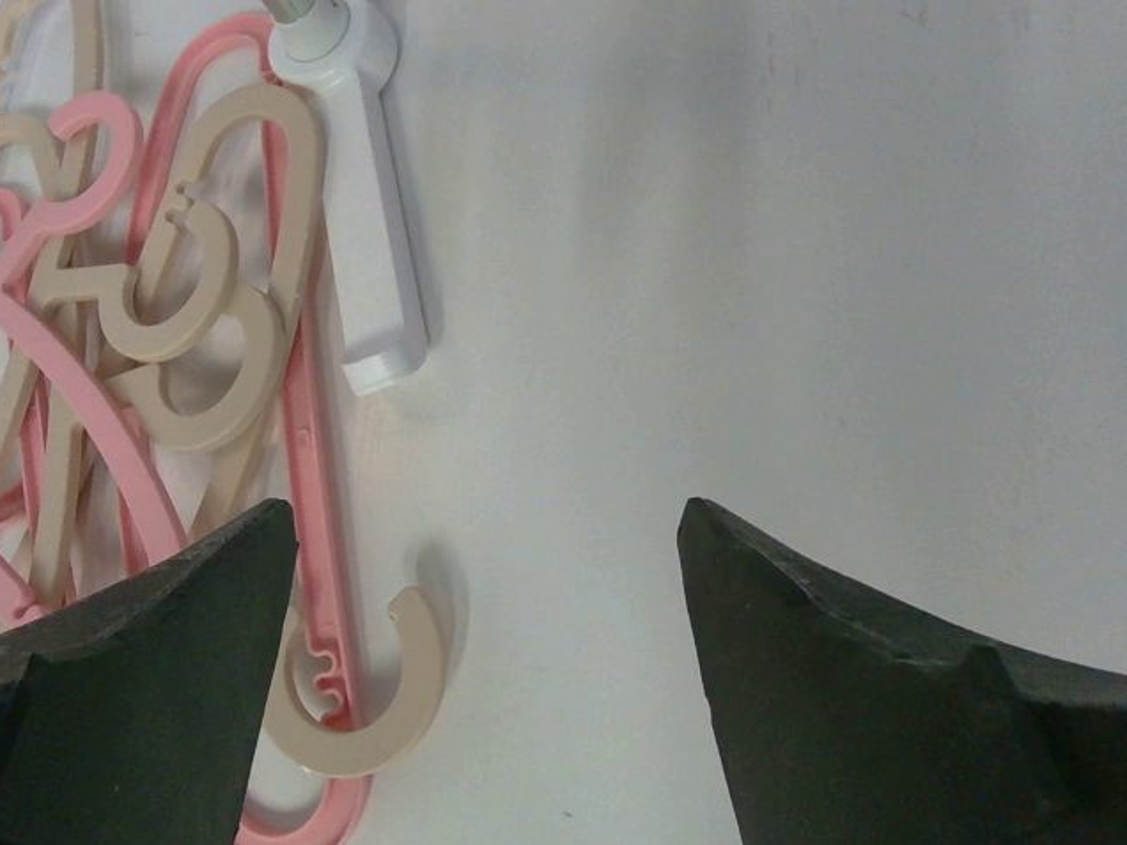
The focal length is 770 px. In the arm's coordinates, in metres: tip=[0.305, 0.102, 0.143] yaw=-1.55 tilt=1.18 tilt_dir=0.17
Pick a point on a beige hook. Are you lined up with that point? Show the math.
Beige hook: at (335, 753)
Where the gripper would land if it went straight down: (613, 564)
Offset right in the picture: about -0.099 m
Offset up in the picture: about -0.066 m
Picture right, in the arm's axes = (cos(yaw), sin(yaw)) = (cos(-1.55), sin(-1.55)) = (0.021, -1.000)
Picture up, in the arm's axes = (-sin(yaw), cos(yaw)) = (1.000, 0.021)
Move = offset right * picture right + offset up * picture up = -0.099 * (0.021, -1.000) + (-0.066) * (1.000, 0.021) = (-0.068, 0.098) m
Target = tip + move = (0.305, 0.102) + (-0.068, 0.098) = (0.237, 0.200) m
Distance to move = sqrt((-0.068)^2 + 0.098^2) = 0.119 m
Lined up (within 0.02 m)? 0.119 >= 0.02, so no
